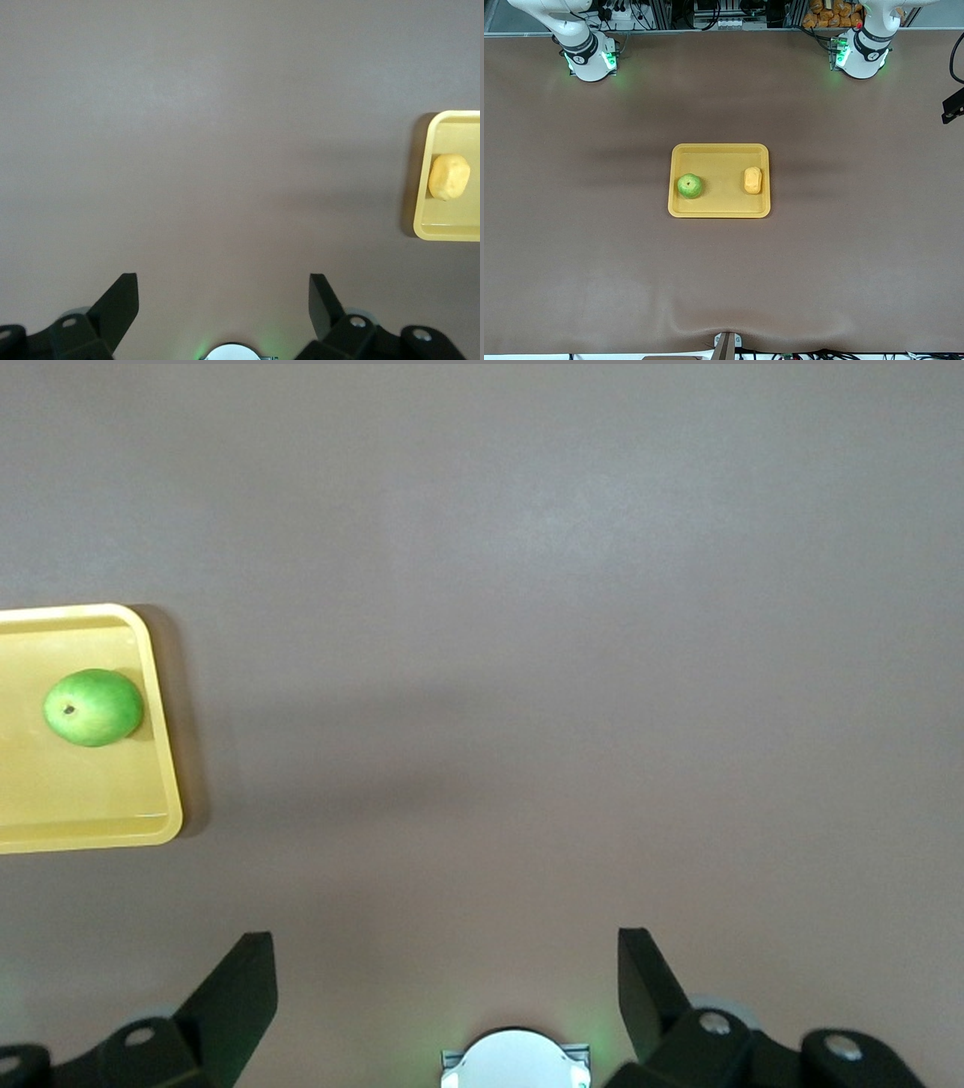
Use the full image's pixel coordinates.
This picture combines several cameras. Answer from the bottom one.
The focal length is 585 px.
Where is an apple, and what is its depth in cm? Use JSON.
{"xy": [92, 710], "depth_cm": 57.7}
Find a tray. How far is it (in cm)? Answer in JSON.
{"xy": [89, 817], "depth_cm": 67.0}
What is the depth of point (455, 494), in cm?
58.7
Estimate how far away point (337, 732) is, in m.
0.645
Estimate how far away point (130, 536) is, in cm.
60.1
